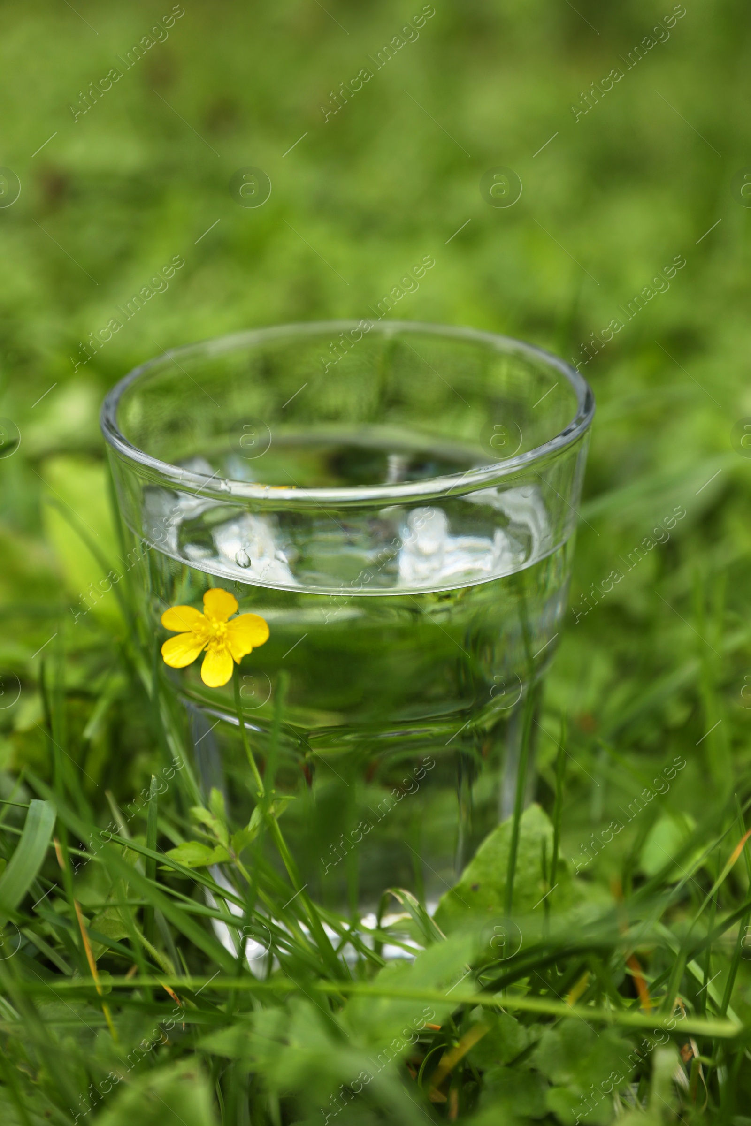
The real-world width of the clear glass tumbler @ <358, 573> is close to 8 centimetres.
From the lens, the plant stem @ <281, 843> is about 20 centimetres away.
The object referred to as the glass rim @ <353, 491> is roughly 8 centimetres long.
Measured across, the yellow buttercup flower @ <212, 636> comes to 2 centimetres.
